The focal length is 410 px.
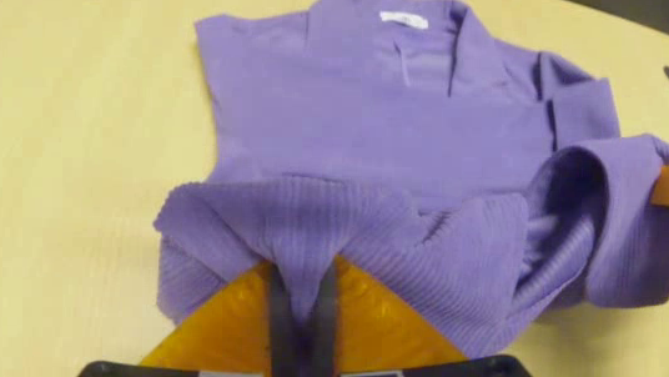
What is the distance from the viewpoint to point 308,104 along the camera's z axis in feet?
1.064

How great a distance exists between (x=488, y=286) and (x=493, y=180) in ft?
0.575

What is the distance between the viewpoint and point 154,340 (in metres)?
0.228

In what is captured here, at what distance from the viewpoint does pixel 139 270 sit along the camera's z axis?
249mm

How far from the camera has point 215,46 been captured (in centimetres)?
33.9

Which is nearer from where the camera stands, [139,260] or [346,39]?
[139,260]

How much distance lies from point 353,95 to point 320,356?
0.913 ft

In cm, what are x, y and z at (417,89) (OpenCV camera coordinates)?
(7.8, -10.1, 35.3)

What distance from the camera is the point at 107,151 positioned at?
28.6 centimetres

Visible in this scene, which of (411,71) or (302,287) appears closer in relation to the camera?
(302,287)

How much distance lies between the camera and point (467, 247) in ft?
0.535

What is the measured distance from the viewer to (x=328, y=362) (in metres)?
0.096

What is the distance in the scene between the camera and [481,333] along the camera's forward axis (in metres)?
0.152

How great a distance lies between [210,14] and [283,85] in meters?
0.162

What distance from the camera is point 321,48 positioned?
36.1 centimetres

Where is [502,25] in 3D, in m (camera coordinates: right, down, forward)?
(0.233, -0.234, 0.462)

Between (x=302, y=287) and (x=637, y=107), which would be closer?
(x=302, y=287)

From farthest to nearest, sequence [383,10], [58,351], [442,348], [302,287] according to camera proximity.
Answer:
[383,10] → [58,351] → [302,287] → [442,348]

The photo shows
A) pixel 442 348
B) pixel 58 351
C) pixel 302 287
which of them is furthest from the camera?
pixel 58 351

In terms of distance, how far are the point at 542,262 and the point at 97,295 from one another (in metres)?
0.275

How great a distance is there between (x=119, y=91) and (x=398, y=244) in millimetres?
300

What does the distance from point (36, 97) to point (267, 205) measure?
315mm

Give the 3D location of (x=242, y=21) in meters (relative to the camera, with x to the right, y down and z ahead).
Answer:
(-0.095, -0.192, 0.368)
